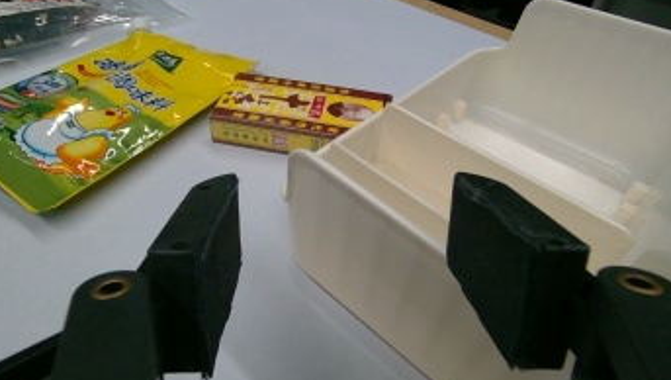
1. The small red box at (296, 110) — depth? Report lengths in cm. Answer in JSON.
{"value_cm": 29.2}
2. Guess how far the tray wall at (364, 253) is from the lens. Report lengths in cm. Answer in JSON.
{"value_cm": 16.5}
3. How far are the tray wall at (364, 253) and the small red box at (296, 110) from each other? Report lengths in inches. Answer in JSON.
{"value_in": 6.1}
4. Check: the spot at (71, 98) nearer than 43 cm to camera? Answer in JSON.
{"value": true}
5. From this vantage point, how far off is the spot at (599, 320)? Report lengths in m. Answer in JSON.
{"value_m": 0.067}
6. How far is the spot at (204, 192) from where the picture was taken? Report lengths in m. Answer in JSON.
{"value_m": 0.090}
